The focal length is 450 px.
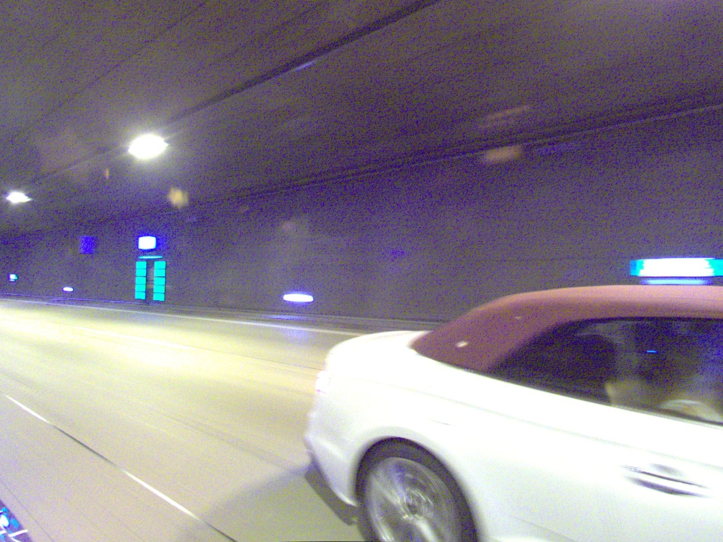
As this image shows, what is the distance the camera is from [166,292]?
19.7m

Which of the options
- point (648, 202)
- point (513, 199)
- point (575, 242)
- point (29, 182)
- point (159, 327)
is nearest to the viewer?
point (648, 202)

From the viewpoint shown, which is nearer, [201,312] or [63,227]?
[201,312]

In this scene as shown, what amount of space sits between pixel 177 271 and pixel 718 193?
59.3 ft

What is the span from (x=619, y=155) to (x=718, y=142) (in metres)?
1.50

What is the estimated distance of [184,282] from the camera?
18832mm

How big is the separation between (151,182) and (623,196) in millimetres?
13984

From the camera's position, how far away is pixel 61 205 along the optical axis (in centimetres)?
1974

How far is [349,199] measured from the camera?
44.1 ft

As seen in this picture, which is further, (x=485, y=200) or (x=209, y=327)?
(x=209, y=327)

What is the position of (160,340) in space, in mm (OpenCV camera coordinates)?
(-4873, 1645, 10685)

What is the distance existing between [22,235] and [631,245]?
35960 mm

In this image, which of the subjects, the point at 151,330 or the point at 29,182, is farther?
the point at 29,182

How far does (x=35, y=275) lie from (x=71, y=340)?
2468 centimetres

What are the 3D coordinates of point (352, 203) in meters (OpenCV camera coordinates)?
(-0.28, -1.95, 13.37)

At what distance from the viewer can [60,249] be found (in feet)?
90.5

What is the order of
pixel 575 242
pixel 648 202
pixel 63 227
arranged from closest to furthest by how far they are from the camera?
pixel 648 202, pixel 575 242, pixel 63 227

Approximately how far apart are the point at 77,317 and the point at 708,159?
20.1m

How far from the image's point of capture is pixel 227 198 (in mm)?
16599

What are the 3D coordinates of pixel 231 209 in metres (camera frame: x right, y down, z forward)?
(-5.00, -2.28, 17.00)

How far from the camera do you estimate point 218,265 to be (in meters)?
17.3

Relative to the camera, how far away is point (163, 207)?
19.1m

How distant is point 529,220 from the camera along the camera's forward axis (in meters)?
10.2
